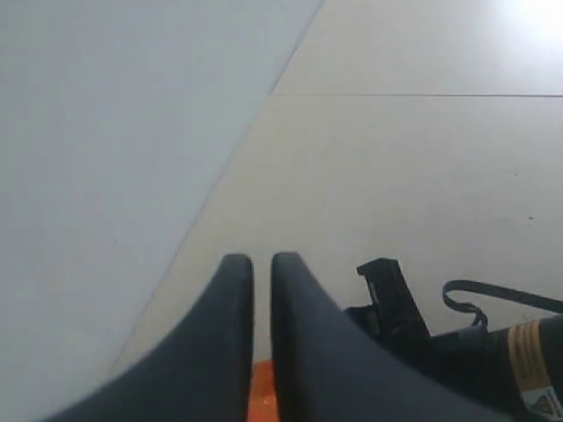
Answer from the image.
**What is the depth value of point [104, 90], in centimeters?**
That's 52.5 cm.

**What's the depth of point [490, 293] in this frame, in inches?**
Maybe 21.5 in.

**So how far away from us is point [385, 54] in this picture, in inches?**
It's about 33.6 in away.

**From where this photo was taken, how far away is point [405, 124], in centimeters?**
It's roughly 73.6 cm from the lens.

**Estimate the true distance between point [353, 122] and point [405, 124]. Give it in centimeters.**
7.1 cm

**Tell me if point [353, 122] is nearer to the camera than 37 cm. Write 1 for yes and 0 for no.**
0

